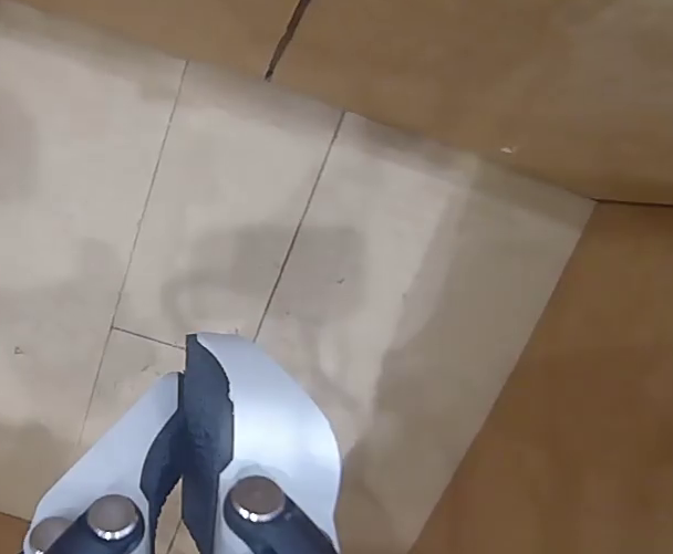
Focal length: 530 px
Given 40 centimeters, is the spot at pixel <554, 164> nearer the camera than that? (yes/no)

Yes

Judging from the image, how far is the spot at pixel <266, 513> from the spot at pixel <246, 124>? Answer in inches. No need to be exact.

About 7 inches.

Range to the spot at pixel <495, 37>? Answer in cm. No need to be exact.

The depth is 12 centimeters.

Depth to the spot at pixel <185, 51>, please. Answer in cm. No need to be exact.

Its depth is about 20 centimeters.

